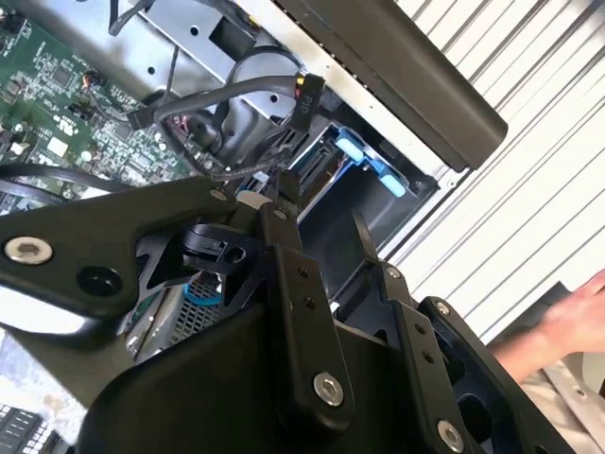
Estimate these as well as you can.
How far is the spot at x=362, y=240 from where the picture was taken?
It's about 5.2 inches away.
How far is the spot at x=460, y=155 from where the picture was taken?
It's about 7.6 inches away.
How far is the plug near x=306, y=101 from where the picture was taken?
It's about 6.0 inches away.
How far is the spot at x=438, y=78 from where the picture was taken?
It's about 7.1 inches away.
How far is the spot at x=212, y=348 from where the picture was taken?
It's about 2.7 inches away.
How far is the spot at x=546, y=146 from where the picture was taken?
It's about 14.6 inches away.
